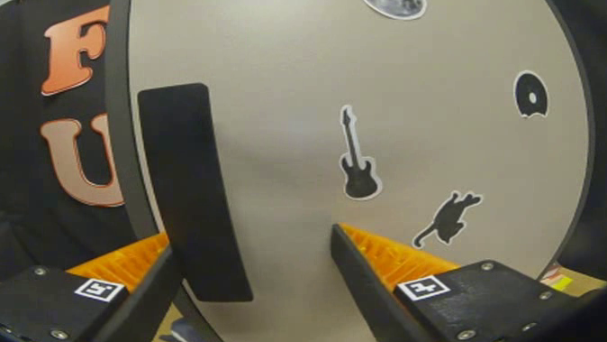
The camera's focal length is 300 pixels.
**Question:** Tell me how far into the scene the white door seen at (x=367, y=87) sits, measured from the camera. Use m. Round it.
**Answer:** 0.15 m

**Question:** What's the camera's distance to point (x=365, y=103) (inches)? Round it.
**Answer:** 6 in

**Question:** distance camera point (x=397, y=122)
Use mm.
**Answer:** 159 mm

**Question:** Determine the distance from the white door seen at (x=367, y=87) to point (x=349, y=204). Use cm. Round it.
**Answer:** 8 cm

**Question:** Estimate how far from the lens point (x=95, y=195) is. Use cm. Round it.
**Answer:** 68 cm

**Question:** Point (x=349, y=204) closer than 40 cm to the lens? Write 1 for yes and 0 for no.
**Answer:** 1

